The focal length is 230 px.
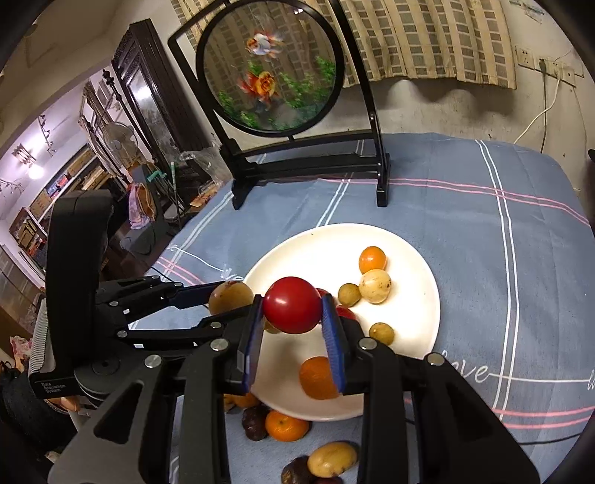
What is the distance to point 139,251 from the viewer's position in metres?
1.671

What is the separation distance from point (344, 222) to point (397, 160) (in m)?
0.201

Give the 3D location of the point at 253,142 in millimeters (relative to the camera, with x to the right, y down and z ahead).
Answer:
(-262, -636, 1336)

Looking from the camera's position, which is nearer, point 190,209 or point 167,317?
point 167,317

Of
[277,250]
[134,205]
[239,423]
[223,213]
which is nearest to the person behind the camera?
[239,423]

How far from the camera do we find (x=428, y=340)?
17.9 centimetres

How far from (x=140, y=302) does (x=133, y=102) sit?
1963mm

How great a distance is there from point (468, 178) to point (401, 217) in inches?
6.23

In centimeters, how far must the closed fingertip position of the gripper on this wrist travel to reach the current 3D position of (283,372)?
15.7

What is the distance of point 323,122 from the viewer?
1.019m

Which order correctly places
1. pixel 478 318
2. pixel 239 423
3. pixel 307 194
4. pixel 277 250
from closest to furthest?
pixel 478 318 < pixel 239 423 < pixel 277 250 < pixel 307 194

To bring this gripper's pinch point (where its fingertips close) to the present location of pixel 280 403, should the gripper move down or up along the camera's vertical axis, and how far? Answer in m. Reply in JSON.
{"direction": "down", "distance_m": 0.128}

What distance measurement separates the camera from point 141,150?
5.458ft

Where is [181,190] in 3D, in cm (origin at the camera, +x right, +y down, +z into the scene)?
(-96.8, -44.7, 174.5)

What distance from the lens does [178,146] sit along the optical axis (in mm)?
1370

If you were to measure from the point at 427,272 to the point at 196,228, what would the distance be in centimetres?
49.6

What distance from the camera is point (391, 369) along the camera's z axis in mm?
61

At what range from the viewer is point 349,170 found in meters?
0.425

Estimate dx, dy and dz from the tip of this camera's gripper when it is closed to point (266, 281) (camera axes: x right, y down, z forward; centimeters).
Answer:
(-4.2, 1.9, 19.8)

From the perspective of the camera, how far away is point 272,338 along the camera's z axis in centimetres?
27.2

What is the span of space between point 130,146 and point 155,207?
0.716 m

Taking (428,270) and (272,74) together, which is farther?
(272,74)

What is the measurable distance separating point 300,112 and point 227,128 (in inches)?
46.42

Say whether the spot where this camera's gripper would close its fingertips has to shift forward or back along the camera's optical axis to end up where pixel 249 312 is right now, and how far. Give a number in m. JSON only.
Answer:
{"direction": "back", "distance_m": 0.026}

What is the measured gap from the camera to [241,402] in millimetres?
207

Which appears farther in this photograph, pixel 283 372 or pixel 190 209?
pixel 190 209

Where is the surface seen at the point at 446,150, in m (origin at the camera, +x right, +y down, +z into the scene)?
(0.322, -0.194, 0.377)
